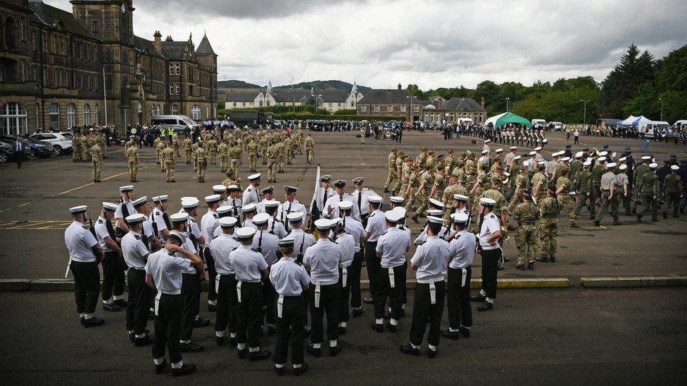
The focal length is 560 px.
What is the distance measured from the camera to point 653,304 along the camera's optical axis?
405 inches

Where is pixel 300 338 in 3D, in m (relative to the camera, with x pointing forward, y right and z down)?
(7.50, -0.57, 1.96)

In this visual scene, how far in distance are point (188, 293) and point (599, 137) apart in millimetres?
76715

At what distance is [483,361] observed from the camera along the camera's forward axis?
7.89 meters

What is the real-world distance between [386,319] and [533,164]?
15689 mm

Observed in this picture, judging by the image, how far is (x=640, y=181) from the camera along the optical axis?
1961cm

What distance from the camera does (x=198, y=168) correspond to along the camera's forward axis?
25.8 metres

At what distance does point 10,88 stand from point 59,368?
46004 millimetres

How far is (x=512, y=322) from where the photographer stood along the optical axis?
936 cm

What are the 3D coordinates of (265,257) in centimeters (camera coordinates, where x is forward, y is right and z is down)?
(874, -122, 102)

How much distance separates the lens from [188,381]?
7.34m

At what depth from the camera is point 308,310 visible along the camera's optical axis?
33.2 feet

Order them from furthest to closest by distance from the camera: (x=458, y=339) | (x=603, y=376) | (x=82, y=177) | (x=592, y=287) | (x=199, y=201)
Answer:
(x=82, y=177), (x=199, y=201), (x=592, y=287), (x=458, y=339), (x=603, y=376)

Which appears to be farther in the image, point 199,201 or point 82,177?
point 82,177

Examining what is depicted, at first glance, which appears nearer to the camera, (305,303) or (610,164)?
(305,303)

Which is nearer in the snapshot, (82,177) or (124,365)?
(124,365)

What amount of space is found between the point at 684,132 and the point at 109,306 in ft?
219

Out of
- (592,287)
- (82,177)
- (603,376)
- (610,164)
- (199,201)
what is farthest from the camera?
(82,177)

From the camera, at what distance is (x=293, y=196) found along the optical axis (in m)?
10.8

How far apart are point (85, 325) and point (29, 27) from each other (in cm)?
5421

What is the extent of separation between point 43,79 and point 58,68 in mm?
4255

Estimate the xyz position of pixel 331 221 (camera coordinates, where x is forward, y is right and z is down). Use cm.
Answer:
(844, -19, 44)

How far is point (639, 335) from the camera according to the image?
879 cm
